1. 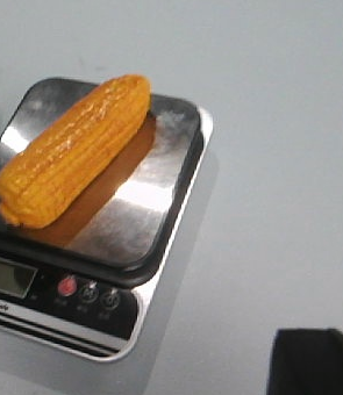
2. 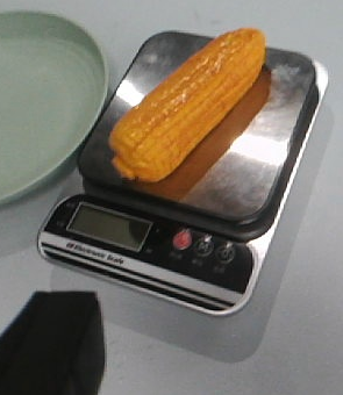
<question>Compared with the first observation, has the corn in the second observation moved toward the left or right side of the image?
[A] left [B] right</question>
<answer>[B] right</answer>
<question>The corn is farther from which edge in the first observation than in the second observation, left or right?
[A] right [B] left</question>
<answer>[A] right</answer>
